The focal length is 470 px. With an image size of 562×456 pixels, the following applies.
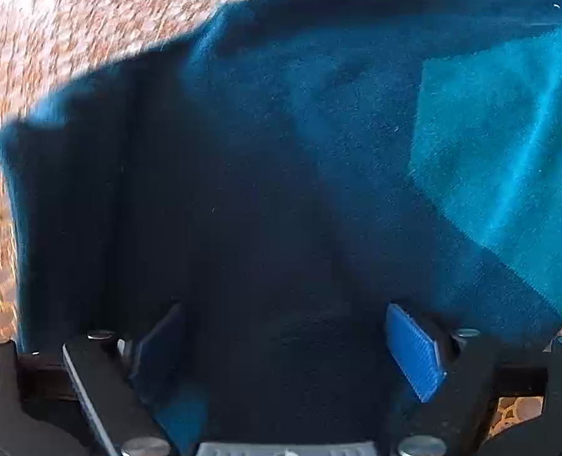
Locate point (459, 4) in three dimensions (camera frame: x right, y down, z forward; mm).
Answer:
(104, -128, 235)

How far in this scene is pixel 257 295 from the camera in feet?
0.515

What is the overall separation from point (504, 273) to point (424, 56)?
4.26 inches

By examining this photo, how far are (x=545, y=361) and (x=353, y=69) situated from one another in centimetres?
14.9

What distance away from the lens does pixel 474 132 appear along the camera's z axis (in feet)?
0.575

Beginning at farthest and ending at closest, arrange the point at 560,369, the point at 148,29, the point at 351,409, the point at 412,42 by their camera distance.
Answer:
the point at 148,29 → the point at 412,42 → the point at 351,409 → the point at 560,369

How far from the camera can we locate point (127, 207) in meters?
0.169

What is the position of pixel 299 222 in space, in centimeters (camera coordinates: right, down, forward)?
(0.7, -0.2, 16.5)

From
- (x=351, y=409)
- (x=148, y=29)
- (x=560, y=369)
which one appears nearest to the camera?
(x=560, y=369)

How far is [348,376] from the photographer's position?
14.4cm

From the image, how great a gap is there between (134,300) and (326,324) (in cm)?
6.7

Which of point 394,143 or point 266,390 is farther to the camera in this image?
point 394,143

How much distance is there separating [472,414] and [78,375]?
70 mm

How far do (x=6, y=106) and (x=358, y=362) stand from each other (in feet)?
0.790

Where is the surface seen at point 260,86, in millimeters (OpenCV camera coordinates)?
(-9, -59, 190)

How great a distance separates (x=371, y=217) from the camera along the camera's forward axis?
16.4cm

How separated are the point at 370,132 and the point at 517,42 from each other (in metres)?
0.105

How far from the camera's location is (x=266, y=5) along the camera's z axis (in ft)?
0.678

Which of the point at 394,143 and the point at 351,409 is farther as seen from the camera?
the point at 394,143

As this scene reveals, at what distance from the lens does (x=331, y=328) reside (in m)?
0.151

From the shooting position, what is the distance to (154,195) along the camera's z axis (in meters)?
0.171

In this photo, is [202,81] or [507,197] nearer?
[507,197]

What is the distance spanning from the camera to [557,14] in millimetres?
249
